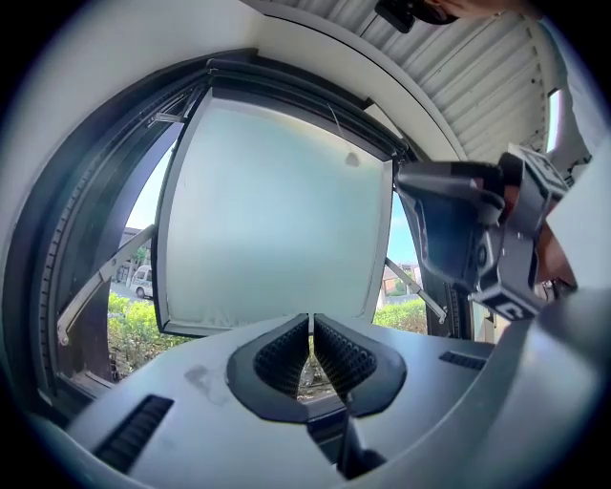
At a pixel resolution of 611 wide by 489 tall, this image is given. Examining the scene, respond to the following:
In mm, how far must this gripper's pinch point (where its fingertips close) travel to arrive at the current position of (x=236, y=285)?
367

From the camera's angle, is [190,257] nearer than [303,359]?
No

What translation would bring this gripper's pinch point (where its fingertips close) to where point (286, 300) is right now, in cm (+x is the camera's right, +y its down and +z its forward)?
(-7.8, 13.4, 34.3)

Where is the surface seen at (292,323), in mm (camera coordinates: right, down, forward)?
(-10, 52, 87)

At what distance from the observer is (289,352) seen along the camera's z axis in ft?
0.25

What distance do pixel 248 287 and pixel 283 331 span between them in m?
0.38

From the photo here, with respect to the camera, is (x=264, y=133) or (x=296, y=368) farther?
(x=264, y=133)

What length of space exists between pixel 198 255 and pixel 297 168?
1.351 ft

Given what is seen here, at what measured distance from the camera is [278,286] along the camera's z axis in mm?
443

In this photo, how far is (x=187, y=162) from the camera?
32.0 cm

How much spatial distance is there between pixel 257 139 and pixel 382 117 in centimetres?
78.3

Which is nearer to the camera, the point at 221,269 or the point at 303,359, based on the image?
the point at 303,359

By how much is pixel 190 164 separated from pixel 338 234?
53.8 cm

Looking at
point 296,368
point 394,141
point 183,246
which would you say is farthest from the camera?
point 394,141

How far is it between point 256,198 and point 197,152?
0.790 feet

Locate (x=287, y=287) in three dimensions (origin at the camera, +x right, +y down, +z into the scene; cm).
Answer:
(-6.7, 14.2, 45.4)

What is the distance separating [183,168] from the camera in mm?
317

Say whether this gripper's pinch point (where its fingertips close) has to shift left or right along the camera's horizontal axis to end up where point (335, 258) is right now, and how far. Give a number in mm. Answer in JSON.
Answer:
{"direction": "right", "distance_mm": 92}

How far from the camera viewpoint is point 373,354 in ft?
0.17

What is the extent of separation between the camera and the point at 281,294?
445 millimetres

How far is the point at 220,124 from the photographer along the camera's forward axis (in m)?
0.34

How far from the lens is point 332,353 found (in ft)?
0.26

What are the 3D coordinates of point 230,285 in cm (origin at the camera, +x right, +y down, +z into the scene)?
(-22.9, 12.3, 38.7)

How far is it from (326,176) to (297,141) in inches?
6.47

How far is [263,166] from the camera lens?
0.41m

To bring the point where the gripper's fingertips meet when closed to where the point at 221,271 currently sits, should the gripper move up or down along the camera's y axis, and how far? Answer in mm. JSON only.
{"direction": "down", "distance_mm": 29}

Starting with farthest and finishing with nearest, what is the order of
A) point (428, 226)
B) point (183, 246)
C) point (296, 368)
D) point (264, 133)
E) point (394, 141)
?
point (394, 141) > point (264, 133) > point (183, 246) > point (428, 226) > point (296, 368)
